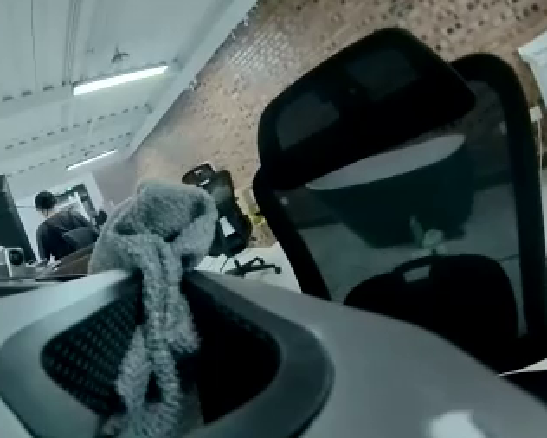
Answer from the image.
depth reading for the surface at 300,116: 45cm
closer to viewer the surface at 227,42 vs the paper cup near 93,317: No paper cup in this image
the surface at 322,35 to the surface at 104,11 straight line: 202cm
